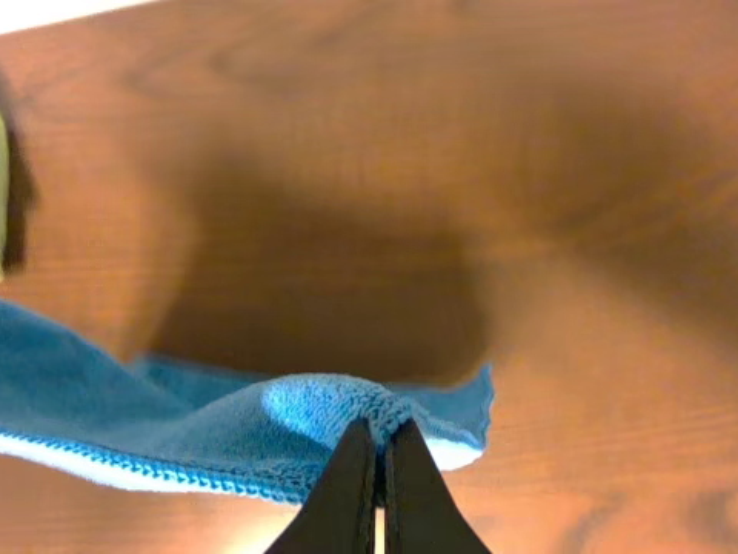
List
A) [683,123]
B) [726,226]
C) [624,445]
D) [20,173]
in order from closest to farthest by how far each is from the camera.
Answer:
1. [624,445]
2. [726,226]
3. [683,123]
4. [20,173]

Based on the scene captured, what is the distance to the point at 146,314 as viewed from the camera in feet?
1.365

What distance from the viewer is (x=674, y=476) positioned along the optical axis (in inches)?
13.21

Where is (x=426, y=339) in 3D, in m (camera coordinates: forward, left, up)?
(0.382, -0.044, -0.048)

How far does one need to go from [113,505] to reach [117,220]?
23.5 centimetres

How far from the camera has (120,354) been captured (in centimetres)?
41.0

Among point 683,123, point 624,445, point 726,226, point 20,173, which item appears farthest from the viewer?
point 20,173

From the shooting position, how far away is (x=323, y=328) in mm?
394

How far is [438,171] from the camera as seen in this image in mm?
422

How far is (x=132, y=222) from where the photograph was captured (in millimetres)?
444

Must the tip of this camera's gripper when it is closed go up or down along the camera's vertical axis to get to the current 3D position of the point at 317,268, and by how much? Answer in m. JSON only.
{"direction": "up", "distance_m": 0.041}

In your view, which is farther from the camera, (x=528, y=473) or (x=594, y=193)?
(x=594, y=193)

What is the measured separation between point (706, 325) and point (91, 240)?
0.506 m

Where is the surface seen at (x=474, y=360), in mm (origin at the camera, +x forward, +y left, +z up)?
(374, -79, -63)

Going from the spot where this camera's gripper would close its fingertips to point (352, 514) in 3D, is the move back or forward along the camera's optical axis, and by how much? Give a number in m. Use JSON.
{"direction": "back", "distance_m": 0.035}

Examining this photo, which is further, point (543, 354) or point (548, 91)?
point (548, 91)

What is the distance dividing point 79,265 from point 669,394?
19.09 inches

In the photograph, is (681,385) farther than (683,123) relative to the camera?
No

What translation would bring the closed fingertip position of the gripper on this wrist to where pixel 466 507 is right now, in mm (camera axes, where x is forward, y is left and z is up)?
(251, -67, -126)

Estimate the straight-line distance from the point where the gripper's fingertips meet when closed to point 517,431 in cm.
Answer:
29.2

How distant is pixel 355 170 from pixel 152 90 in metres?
0.224

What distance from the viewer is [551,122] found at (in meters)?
0.423

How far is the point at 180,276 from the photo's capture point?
1.387ft

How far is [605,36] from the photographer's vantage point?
0.441 m

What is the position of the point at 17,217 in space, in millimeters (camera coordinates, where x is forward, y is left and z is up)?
(460, 323, 54)

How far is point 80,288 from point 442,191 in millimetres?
320

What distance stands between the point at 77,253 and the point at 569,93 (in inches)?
17.86
